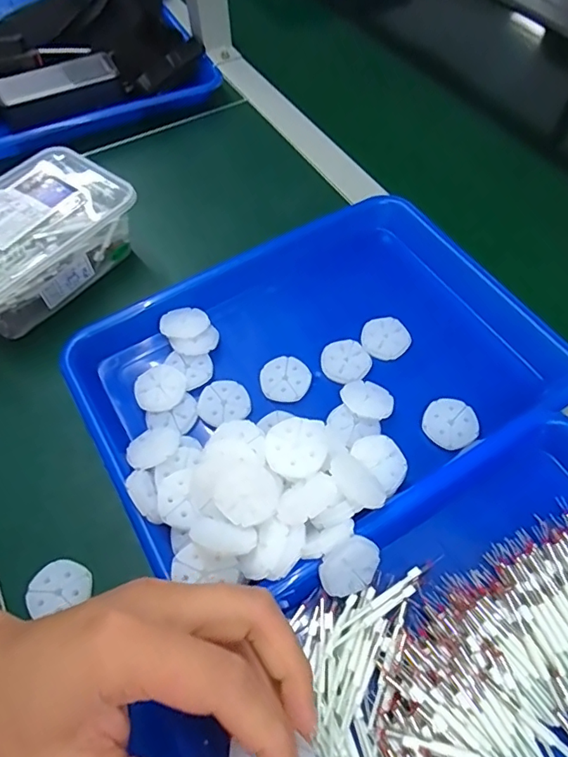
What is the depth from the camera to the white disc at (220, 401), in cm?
38.0
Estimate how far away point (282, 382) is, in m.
0.387
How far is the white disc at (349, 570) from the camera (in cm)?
30.0
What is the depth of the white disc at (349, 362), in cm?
39.5
